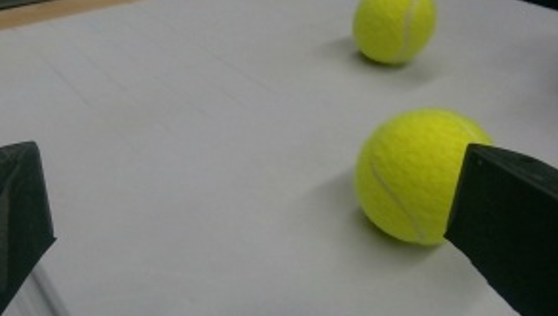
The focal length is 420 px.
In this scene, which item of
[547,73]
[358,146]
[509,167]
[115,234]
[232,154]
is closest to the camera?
[509,167]

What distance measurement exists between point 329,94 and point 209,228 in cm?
16.9

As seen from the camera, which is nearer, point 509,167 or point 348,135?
point 509,167

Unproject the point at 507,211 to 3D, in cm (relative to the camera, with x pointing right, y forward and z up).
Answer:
(4.2, 8.2, -1.0)

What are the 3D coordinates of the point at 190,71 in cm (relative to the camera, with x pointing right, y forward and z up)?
(-7.4, 33.7, 7.0)

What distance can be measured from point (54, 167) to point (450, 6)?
49.7cm

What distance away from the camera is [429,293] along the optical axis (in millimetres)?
200

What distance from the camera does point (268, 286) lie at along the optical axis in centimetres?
18.9

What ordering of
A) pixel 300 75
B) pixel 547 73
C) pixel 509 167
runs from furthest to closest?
pixel 547 73 > pixel 300 75 > pixel 509 167

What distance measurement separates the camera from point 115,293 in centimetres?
17.3

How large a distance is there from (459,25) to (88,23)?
394mm

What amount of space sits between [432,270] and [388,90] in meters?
0.179

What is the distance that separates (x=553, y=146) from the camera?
317 mm

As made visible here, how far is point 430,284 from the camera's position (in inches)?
8.07

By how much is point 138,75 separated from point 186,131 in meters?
0.084

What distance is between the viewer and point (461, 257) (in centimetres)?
22.1

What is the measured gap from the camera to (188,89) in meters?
0.316

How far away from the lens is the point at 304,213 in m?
0.230

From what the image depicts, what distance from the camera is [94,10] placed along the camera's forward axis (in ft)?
1.356

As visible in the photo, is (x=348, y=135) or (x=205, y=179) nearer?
(x=205, y=179)

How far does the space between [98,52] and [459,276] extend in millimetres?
314

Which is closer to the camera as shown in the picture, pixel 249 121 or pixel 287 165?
pixel 287 165

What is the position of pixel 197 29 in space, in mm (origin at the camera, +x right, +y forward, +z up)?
(-80, 403, 124)
